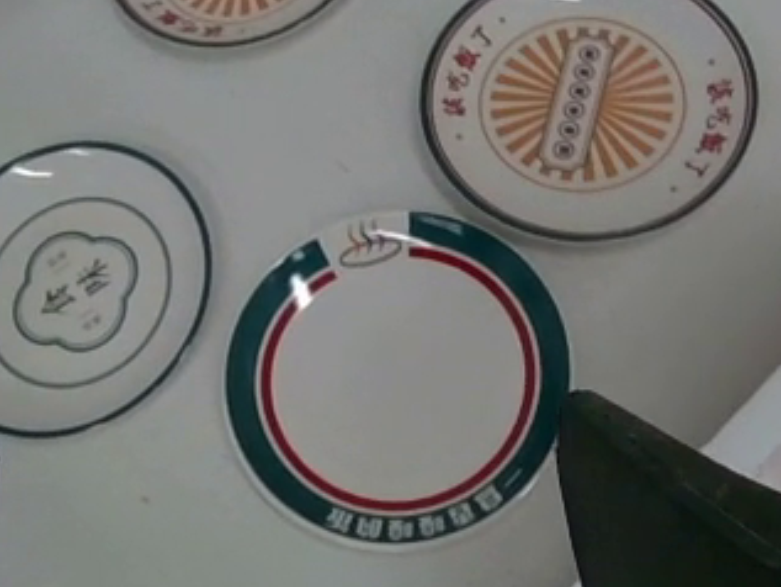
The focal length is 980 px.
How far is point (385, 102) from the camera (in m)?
0.572
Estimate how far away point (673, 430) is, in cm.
47.5
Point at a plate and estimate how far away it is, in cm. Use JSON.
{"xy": [397, 361], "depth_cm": 50.9}
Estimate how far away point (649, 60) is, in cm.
54.4
